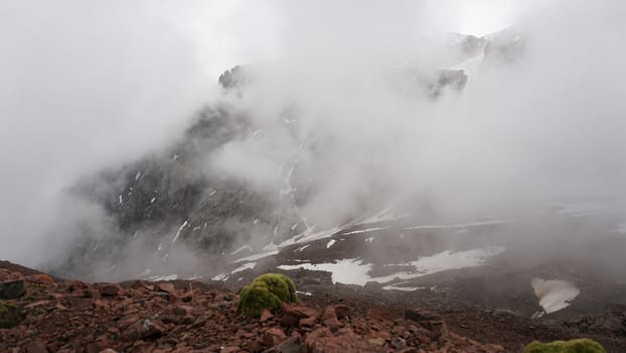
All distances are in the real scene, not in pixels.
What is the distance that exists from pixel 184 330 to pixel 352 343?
4770 mm

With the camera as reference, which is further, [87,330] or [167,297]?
[167,297]

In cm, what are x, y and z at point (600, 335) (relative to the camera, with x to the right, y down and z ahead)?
(2584, 1425, 3600)

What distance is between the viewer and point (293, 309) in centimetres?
1202

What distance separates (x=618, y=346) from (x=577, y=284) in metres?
41.4

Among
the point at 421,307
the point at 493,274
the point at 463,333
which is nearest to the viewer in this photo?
the point at 463,333

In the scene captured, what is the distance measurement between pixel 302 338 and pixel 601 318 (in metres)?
43.7

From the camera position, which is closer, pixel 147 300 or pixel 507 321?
pixel 147 300

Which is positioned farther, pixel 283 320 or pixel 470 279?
pixel 470 279

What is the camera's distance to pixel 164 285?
1537 centimetres

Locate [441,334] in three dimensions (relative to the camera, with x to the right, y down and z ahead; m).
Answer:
(4.11, 5.05, 12.84)

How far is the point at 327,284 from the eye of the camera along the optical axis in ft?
199

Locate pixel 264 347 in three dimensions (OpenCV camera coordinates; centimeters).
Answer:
(-117, 410, 962)

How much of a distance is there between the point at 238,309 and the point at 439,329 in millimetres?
6920

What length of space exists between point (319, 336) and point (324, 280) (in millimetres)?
67391

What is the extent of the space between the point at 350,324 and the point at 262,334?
9.13 feet

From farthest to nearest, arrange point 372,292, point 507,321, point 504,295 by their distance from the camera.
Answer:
point 504,295 > point 372,292 > point 507,321

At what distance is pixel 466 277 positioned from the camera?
7731 cm

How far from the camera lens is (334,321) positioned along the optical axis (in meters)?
11.3

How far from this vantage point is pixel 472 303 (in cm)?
5925

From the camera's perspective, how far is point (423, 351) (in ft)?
33.9

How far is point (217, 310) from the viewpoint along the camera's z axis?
12.9m

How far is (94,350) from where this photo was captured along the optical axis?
10398 millimetres
